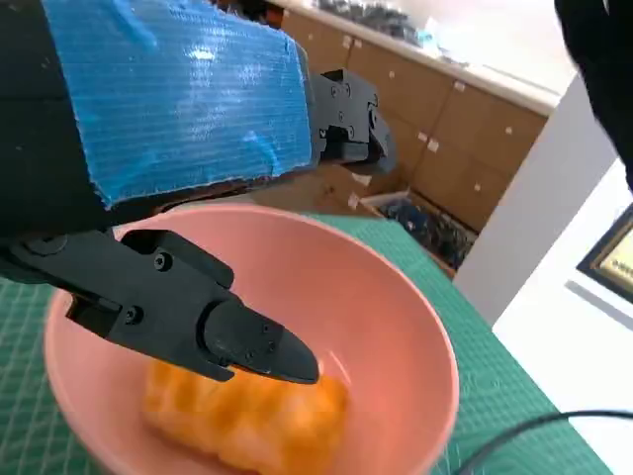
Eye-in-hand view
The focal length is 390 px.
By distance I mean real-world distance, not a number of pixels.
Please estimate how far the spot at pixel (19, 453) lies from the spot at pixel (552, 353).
39.5 inches
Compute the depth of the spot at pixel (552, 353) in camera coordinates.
35.2 inches
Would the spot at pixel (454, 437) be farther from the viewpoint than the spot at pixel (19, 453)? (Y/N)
Y
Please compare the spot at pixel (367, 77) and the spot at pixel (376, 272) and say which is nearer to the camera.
the spot at pixel (376, 272)
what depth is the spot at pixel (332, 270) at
11.1 inches
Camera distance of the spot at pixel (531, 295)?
33.8 inches
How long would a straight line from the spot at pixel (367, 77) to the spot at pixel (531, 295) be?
56.0 inches
